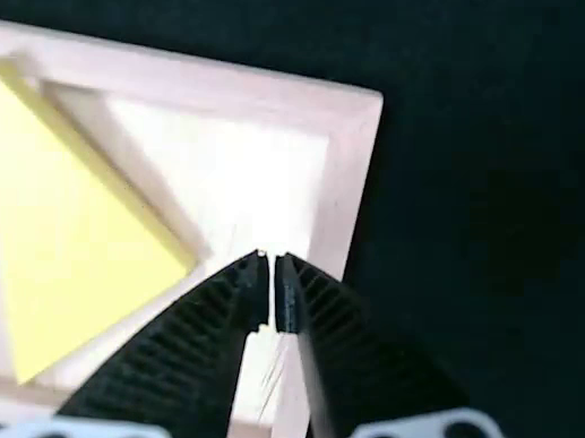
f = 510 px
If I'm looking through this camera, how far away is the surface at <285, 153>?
Approx. 5.5 inches

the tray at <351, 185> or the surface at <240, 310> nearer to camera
The surface at <240, 310>

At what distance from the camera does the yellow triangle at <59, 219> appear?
Approx. 5.7 inches

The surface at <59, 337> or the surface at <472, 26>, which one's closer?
The surface at <472, 26>

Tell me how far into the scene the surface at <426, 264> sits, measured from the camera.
Approx. 5.9 inches

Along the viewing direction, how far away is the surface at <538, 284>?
Approx. 6.0 inches

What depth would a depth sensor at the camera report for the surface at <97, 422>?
Approx. 3.2 inches

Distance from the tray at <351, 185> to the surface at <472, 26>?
Approx. 1.9 inches

